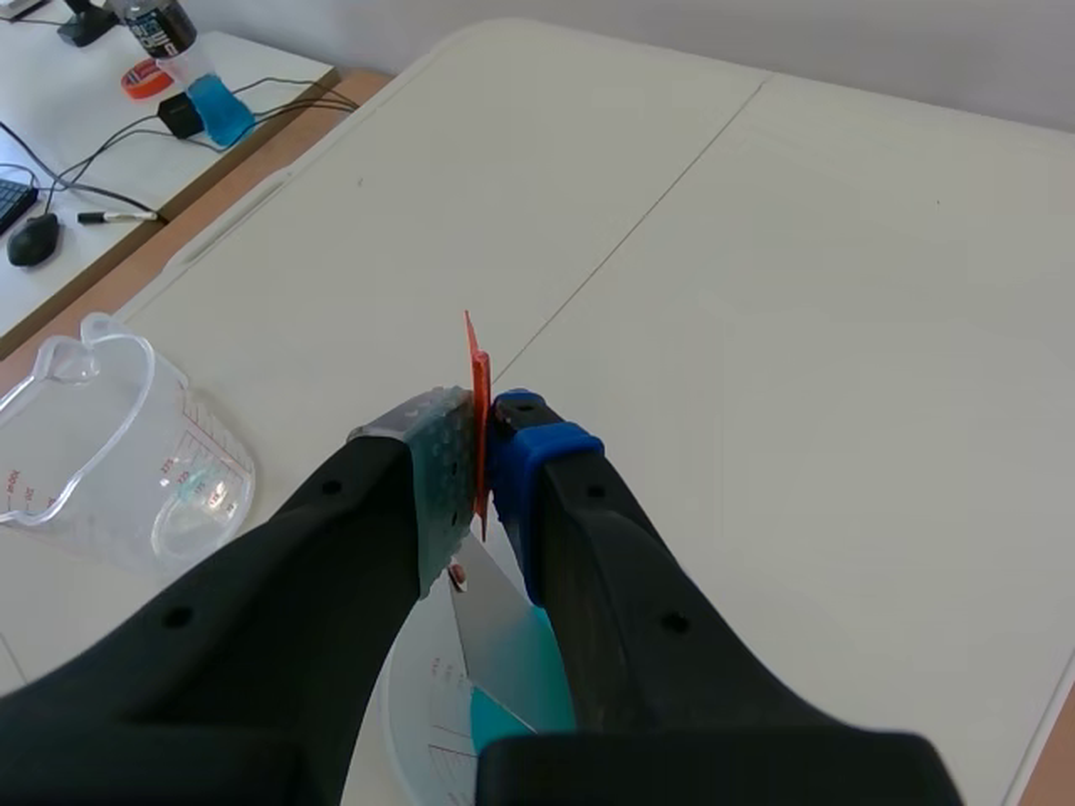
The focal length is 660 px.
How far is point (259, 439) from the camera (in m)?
0.35
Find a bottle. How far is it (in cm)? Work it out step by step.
Position in the image: (170, 34)
Endpoints: (169, 75), (204, 49)
Span in the image = sqrt((204 - 169)^2 + (75 - 49)^2) = 44 px
True span ≈ 5.9 cm
Depth = focal length * true span / span in the image = 660 * 5.9 / 44 = 88.5 cm
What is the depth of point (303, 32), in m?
1.02
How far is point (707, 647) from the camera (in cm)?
6.2
